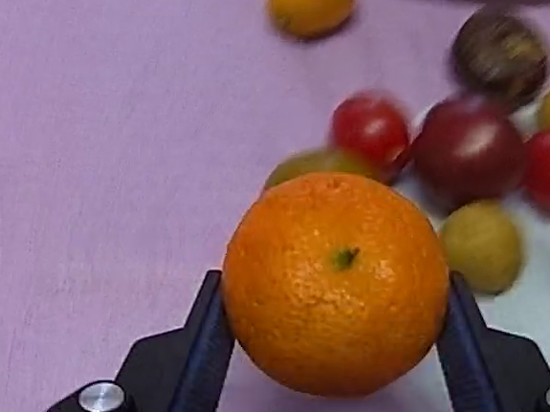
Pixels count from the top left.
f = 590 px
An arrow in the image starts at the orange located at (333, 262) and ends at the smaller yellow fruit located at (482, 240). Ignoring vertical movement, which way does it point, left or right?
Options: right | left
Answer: right
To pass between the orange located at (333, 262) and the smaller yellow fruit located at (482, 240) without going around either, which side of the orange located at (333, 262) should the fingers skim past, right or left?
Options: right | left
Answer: right
